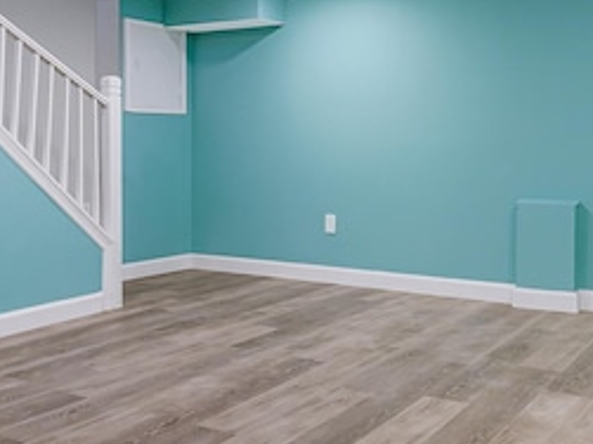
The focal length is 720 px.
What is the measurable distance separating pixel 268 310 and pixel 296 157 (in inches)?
56.7

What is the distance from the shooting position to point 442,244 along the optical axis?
4855 mm

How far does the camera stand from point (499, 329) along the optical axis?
3.95m

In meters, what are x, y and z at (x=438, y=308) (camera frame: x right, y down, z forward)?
(0.89, 0.52, 4.49)

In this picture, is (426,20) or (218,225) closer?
(426,20)

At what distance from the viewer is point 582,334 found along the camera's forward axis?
12.5 ft

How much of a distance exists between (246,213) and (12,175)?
2.16 meters

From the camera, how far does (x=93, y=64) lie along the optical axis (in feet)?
16.3

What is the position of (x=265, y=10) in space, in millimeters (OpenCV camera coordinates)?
(-220, -1566, 5178)

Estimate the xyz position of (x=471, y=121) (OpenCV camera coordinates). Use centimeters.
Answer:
(117, -68, 467)

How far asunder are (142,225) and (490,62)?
111 inches

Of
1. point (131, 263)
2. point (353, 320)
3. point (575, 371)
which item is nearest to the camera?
point (575, 371)

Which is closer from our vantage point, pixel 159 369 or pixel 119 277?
pixel 159 369

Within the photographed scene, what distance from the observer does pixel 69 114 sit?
14.5ft

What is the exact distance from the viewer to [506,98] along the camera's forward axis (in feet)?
14.9

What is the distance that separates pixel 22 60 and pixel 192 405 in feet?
7.99

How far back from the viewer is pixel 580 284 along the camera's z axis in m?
4.34

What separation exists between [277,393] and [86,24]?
307cm

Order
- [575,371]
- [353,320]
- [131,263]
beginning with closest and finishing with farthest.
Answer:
1. [575,371]
2. [353,320]
3. [131,263]

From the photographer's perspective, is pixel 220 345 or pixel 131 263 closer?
pixel 220 345

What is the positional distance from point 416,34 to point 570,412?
9.59ft

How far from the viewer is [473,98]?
465 centimetres

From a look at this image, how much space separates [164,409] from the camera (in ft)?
9.23
